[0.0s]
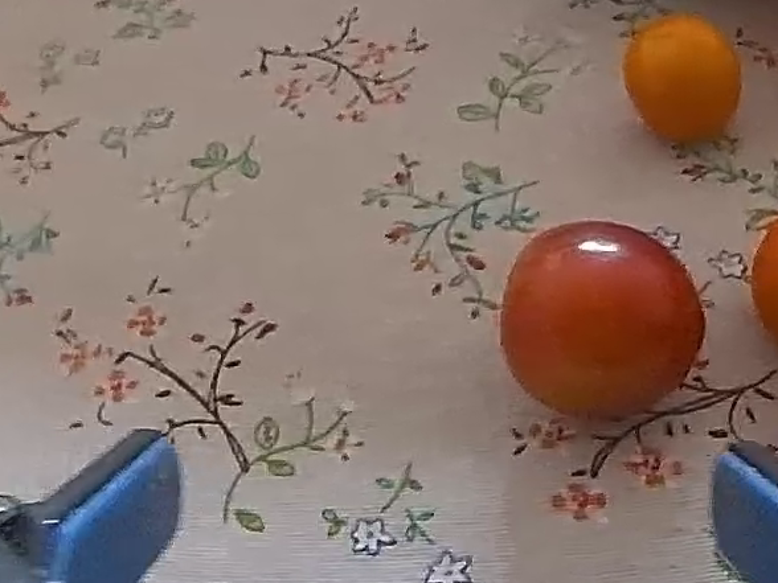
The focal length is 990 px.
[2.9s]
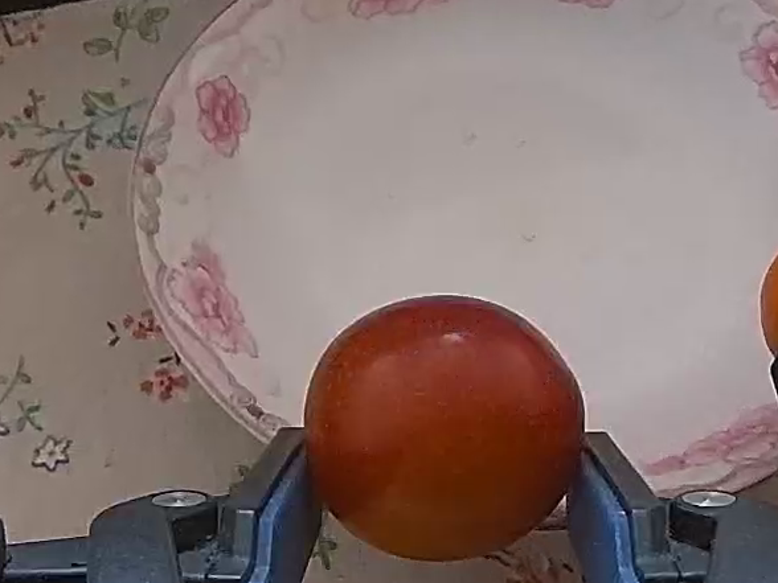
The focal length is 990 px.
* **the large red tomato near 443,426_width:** 4 cm
